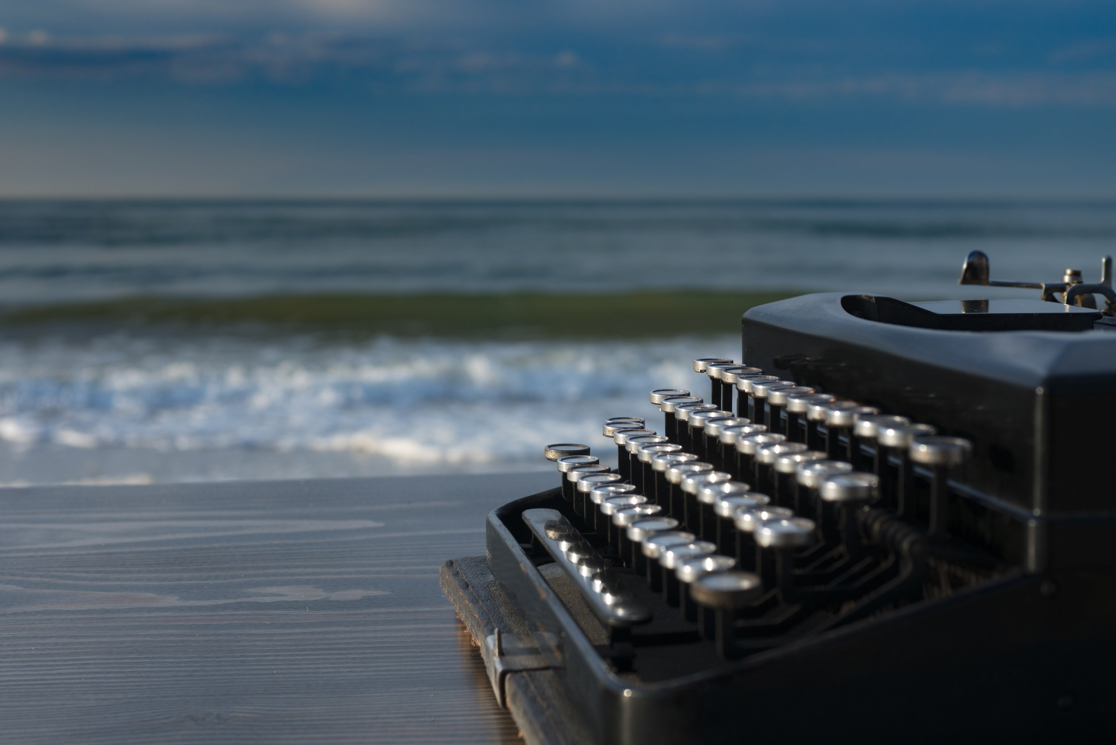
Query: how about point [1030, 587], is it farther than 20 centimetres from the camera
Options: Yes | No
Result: Yes
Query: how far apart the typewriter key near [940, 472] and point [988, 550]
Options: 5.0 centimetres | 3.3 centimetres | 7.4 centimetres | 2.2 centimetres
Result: 2.2 centimetres
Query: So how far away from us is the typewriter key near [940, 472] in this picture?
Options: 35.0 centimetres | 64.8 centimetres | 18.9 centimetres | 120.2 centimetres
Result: 35.0 centimetres
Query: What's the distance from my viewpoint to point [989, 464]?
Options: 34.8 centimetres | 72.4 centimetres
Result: 34.8 centimetres
